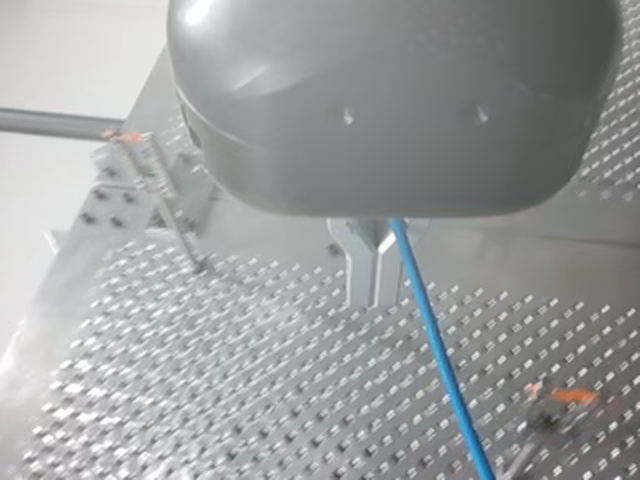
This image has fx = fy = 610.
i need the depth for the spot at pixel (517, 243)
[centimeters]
~53.8 centimeters
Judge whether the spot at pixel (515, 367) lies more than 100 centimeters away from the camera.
no
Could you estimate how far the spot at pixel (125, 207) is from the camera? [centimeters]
~59.8 centimeters
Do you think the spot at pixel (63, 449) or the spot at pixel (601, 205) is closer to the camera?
the spot at pixel (63, 449)
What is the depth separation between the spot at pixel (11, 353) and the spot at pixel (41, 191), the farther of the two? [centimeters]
~111.4 centimeters
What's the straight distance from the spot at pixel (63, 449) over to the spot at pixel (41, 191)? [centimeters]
~131.9 centimeters
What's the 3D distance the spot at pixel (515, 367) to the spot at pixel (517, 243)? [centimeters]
~12.0 centimeters
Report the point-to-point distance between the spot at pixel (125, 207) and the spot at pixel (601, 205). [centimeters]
~44.9 centimeters
